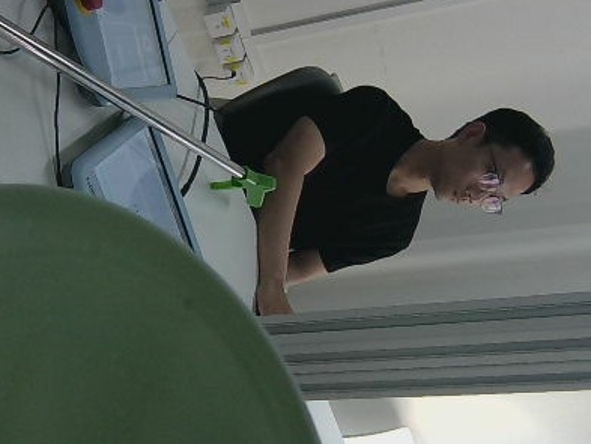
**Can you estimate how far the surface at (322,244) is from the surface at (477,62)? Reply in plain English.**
Best guess: 1.16m.

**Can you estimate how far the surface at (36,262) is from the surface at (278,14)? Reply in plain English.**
Best guess: 2.36m.

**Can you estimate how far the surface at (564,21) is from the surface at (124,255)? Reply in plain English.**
Best guess: 2.39m.

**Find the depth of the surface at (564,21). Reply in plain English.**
Close to 2.29m.

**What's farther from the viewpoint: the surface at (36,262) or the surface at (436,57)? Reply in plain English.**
The surface at (436,57), I'd say.

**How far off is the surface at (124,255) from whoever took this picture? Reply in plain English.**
I'd say 0.21m.

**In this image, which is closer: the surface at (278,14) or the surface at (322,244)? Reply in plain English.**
The surface at (322,244) is the nearer one.

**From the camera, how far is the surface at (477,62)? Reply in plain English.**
It's 2.44m away.

